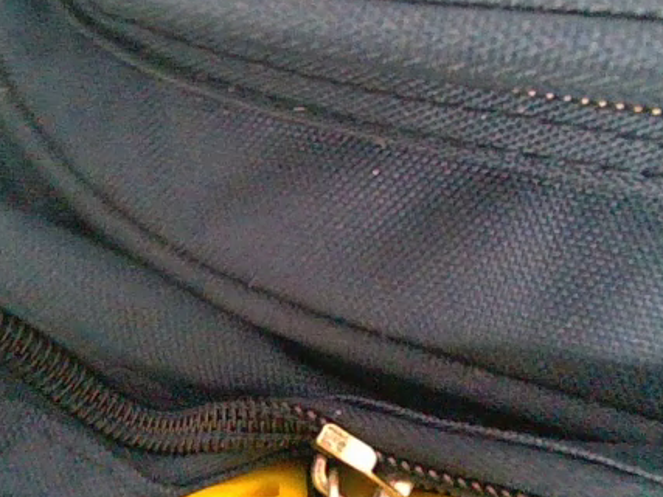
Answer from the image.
(1) The spot at pixel [343, 472] — depth?
Solution: About 8.1 cm from the camera.
(2) depth from camera for the spot at pixel [426, 479]
Solution: Somewhere near 9.9 cm.
(3) Camera-to-spot at pixel [351, 491] range?
Solution: About 7.8 cm from the camera.
(4) how far away is the spot at pixel [362, 483] from the camera in this shot
Solution: Roughly 8.0 cm from the viewpoint.
(5) Report the point-to-point distance between the spot at pixel [466, 201] and the spot at pixel [298, 458].
Solution: About 4.4 cm apart.
(6) Report the depth value at the spot at pixel [466, 201].
Solution: Estimated at 8.9 cm.
(7) i need the depth for the spot at pixel [298, 458]
Solution: 8.7 cm, roughly.
